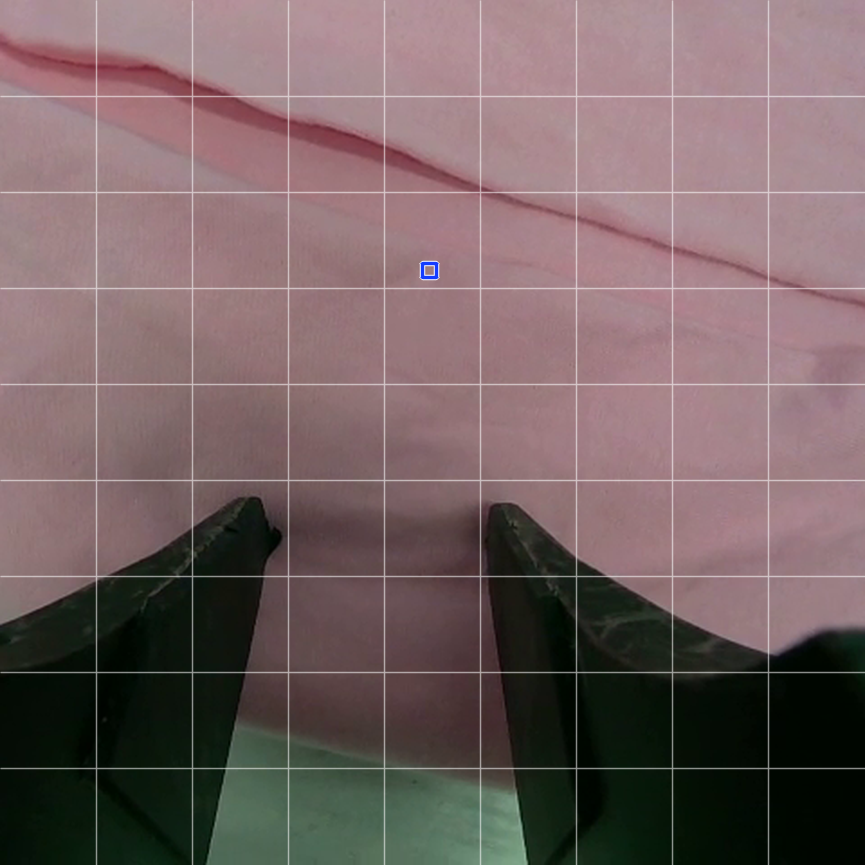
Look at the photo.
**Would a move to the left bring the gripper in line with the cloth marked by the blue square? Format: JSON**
{"result": false}

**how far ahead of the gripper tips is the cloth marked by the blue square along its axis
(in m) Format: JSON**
{"result_m": 0.043}

